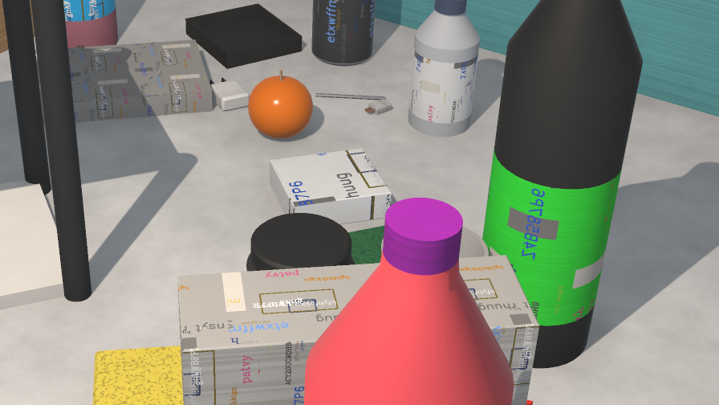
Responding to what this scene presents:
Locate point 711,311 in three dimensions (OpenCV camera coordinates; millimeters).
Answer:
(277, 86, 919)

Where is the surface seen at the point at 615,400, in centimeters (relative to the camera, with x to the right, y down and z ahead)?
(18.2, 14.0, 82.7)

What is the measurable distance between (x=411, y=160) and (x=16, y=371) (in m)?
0.426

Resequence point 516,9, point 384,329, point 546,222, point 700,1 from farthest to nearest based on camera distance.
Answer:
point 516,9
point 700,1
point 546,222
point 384,329

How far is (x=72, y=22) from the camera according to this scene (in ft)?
3.995

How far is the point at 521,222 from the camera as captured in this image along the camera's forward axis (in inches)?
31.15

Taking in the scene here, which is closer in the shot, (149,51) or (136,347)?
(136,347)

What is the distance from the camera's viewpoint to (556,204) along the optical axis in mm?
774

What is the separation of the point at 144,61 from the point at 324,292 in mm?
668

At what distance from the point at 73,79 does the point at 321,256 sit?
0.512 m

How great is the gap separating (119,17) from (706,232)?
2.281ft

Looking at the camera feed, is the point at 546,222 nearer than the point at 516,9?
Yes

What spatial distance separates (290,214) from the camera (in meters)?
0.765

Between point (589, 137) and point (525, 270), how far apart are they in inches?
4.43

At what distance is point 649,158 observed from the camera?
3.658 feet

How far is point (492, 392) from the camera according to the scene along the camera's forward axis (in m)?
0.468

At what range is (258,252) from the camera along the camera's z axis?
72.9 cm

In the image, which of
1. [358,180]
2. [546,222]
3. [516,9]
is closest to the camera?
[546,222]

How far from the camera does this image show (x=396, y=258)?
0.445 meters

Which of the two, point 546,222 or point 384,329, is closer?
point 384,329

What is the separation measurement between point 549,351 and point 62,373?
34.8 centimetres

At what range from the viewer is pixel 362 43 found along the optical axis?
1.238 metres

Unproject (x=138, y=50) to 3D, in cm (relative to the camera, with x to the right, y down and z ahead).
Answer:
(-22.8, -15.7, 120.5)
